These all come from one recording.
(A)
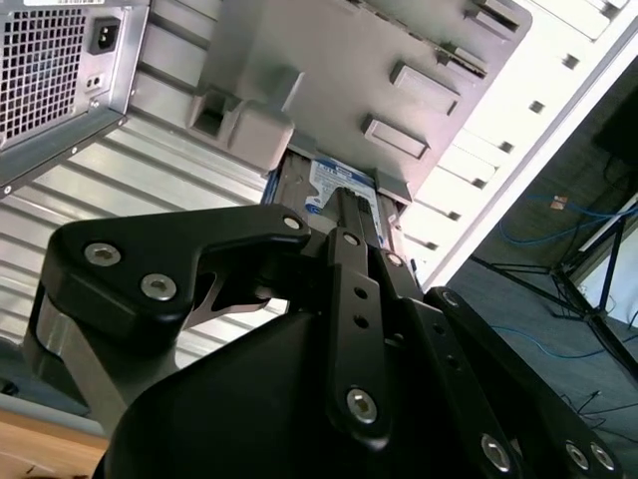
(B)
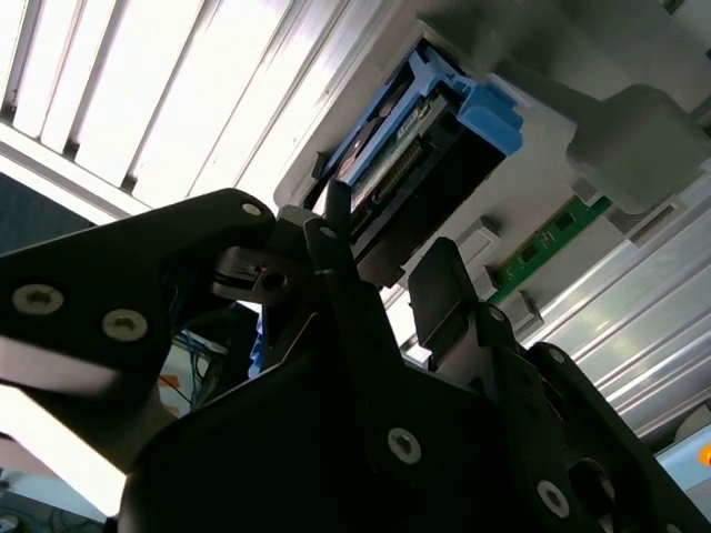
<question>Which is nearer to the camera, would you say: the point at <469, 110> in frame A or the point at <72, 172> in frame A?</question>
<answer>the point at <469, 110> in frame A</answer>
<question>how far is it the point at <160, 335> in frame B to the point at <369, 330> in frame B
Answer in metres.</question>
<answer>approx. 0.037 m</answer>
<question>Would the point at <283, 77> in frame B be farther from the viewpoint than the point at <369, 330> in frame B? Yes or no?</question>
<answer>yes</answer>
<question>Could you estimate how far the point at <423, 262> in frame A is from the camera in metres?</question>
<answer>approx. 0.426 m</answer>
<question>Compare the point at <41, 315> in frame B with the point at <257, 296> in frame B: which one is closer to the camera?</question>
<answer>the point at <41, 315> in frame B</answer>
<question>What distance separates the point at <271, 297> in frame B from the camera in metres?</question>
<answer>approx. 0.117 m</answer>
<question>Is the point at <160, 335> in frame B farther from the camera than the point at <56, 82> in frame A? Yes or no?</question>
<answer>no</answer>
